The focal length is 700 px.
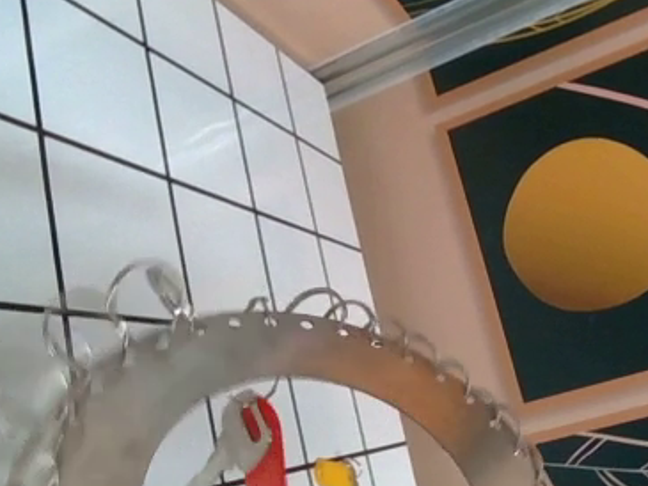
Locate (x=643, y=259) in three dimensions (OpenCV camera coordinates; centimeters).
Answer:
(31.3, 1.6, 65.5)

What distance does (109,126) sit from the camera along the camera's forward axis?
1.462 ft

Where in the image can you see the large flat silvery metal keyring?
(414, 384)

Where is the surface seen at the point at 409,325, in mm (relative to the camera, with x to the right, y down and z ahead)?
(94, 90, 756)

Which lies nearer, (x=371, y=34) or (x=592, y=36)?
(x=592, y=36)

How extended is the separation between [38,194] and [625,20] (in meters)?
0.598

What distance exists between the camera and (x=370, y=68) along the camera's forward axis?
2.671 ft

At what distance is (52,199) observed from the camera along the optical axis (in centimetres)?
38.5

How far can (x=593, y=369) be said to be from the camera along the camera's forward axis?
2.159 ft

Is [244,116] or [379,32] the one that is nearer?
[244,116]

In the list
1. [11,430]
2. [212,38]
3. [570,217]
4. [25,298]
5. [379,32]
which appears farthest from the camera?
[379,32]

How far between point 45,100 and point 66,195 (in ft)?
0.181

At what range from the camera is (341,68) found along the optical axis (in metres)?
0.822

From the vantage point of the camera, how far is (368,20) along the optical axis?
0.766 meters

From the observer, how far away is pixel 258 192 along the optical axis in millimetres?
582

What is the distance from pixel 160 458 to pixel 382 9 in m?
0.538

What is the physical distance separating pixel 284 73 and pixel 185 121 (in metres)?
0.215

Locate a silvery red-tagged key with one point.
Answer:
(263, 472)

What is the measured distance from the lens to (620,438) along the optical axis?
2.081 feet
